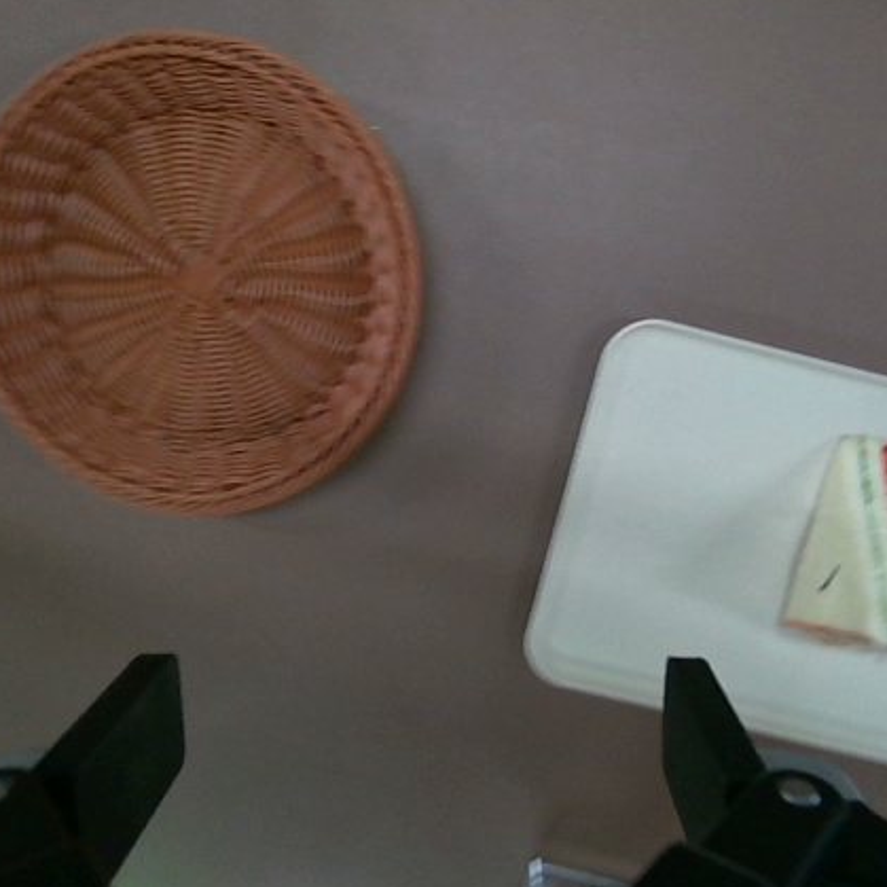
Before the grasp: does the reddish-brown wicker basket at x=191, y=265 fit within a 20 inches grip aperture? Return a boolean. True
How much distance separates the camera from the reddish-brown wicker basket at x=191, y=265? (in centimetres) 53.6
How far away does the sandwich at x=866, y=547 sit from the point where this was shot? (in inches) 22.3
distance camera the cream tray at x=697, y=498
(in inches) 22.2
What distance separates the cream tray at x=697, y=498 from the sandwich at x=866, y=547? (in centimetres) 12.3
